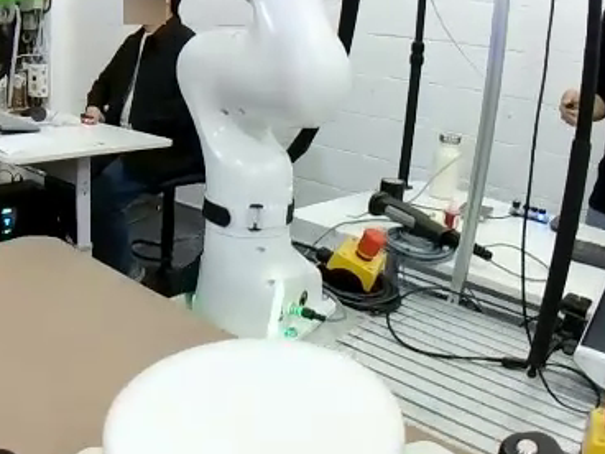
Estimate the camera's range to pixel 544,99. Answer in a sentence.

Pixel 544,99 sits about 2.41 m away.

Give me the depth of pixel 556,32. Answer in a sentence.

I'd say 2.32 m.

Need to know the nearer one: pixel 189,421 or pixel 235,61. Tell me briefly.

Looks like pixel 189,421.

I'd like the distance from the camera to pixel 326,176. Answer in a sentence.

It's about 3.14 m away.

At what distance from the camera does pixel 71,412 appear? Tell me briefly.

Maybe 0.38 m.

